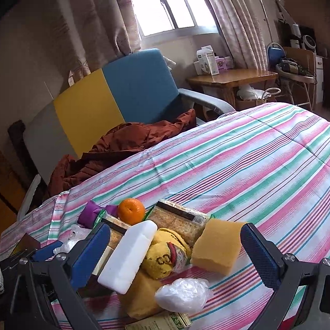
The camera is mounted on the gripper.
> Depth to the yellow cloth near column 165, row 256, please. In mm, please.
148 millimetres
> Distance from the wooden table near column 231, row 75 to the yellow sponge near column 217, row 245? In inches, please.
42.1 inches
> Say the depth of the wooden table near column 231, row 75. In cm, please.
86.6 centimetres
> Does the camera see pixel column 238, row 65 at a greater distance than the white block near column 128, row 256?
Yes
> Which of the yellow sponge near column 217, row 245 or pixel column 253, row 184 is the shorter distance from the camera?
The yellow sponge near column 217, row 245
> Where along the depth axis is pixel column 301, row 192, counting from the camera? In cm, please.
19.0 centimetres
